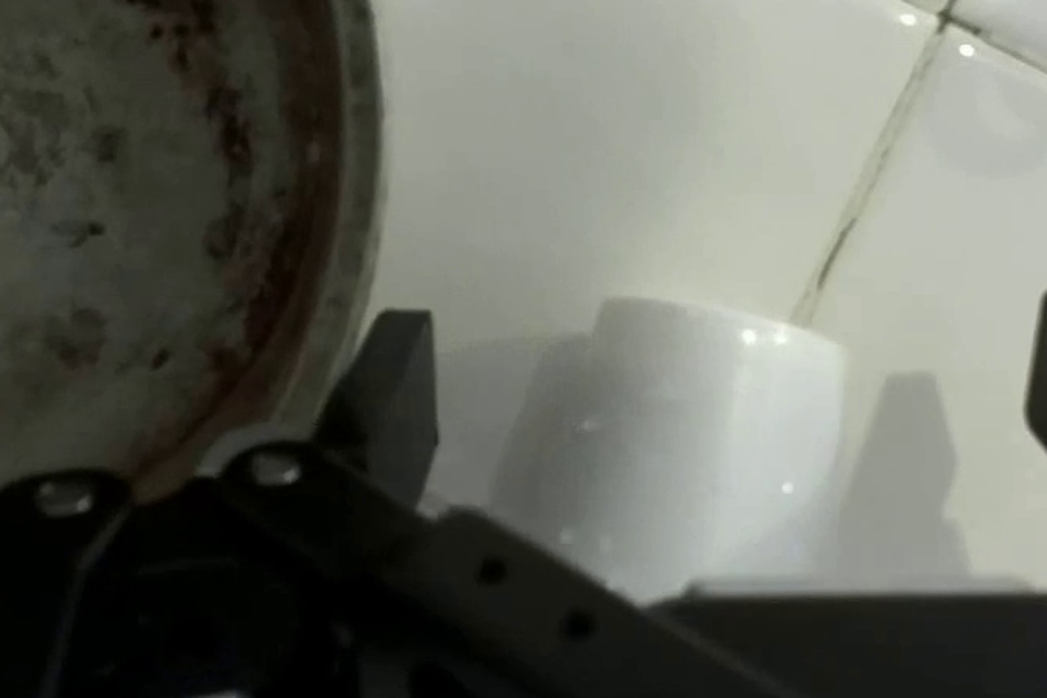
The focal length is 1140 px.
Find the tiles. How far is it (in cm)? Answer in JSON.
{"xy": [605, 89], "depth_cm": 19.3}
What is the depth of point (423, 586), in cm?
9.0
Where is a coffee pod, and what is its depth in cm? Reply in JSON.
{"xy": [687, 440], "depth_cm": 18.3}
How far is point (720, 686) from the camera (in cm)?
7.5
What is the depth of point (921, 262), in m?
0.188
